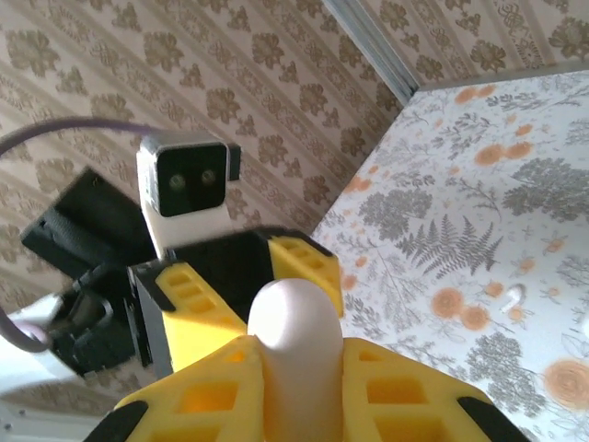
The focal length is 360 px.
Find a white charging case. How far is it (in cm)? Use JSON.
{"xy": [293, 318], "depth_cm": 8.2}
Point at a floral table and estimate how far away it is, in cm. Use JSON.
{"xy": [479, 184], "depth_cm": 51.1}
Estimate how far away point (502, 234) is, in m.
0.440
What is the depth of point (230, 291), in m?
0.217
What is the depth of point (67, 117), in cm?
59.6
